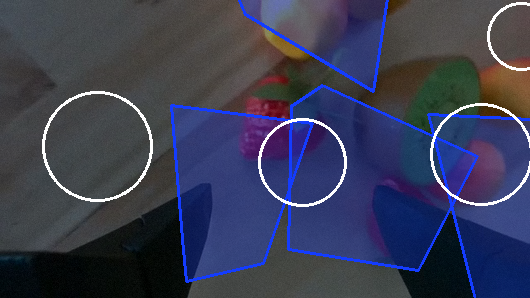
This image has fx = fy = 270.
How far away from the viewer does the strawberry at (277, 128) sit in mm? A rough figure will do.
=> 91 millimetres
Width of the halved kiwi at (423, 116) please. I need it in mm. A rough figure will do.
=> 48 millimetres
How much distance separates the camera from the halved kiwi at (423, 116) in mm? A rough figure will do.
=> 89 millimetres
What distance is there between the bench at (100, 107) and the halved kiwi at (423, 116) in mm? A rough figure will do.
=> 118 millimetres
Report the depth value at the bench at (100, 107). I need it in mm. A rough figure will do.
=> 103 millimetres
